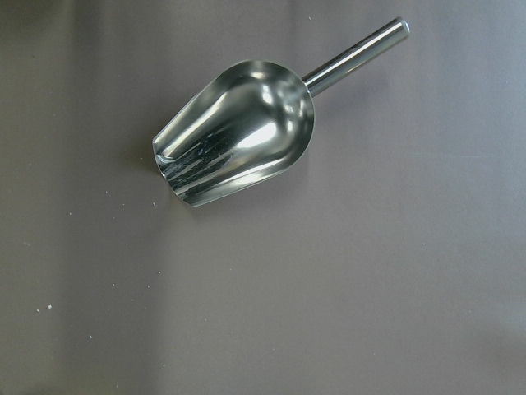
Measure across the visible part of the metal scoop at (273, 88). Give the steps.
True size: about 7.9 cm
Endpoints: (249, 61), (312, 132)
Apparent size = sqrt((312 - 249)^2 + (132 - 61)^2) = 95 px
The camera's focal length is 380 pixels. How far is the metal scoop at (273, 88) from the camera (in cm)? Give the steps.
Distance = focal length * true size / apparent size = 380 * 7.9 / 95 = 31.6 cm
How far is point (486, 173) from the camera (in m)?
0.368
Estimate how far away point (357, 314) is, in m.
0.363
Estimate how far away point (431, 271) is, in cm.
36.6
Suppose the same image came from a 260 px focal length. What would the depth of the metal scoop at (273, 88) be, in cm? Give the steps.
Distance = focal length * true size / apparent size = 260 * 7.9 / 95 = 21.6 cm
